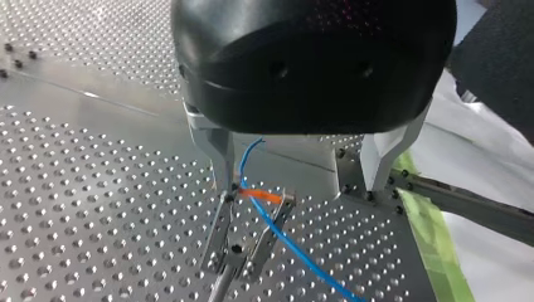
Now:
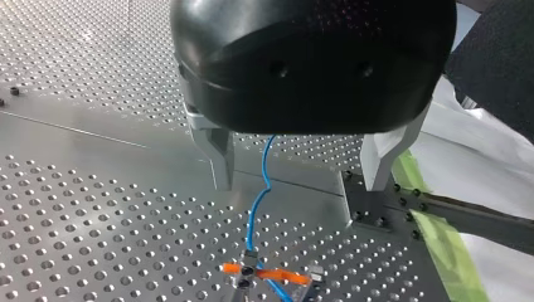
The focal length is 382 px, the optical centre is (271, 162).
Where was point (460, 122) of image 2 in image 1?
[458, 114]
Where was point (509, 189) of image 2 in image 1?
[496, 178]
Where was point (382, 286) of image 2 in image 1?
[362, 251]
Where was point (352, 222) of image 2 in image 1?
[340, 194]
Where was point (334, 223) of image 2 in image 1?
[323, 194]
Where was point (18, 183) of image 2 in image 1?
[34, 136]
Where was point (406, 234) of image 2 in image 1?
[390, 209]
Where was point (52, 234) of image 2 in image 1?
[64, 183]
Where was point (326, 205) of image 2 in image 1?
[318, 178]
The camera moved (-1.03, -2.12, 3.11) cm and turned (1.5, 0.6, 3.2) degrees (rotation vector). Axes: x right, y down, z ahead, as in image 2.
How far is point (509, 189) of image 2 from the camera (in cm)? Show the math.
In image 1: (496, 178)
Lens distortion: small
Without the rotation = (496, 178) rotated by (-1.5, -0.6, -3.2) degrees = (492, 175)
Parallax in x = 492 - 509 = -17 px
Pixels from centre = 492 - 271 = 221 px
Depth = (focal length × move right - pixels from centre × move ahead) / parallax = (382 × (-1.03) - 221 × 3.11) / (-17) = (-393.46 - 687.31) / (-17) = -1080.77 / (-17) = 63.6 cm
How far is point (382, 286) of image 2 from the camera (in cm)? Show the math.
In image 1: (362, 251)
Lens distortion: small
Without the rotation = (362, 251) rotated by (-1.5, -0.6, -3.2) degrees = (363, 256)
Parallax in y = 256 - 286 = -30 px
Pixels from centre = 256 - 162 = 94 px
Depth = (focal length × move down - pixels from centre × move ahead) / parallax = (382 × (-2.12) - 94 × 3.11) / (-30) = (-809.84 - 292.34) / (-30) = -1102.18 / (-30) = 36.7 cm
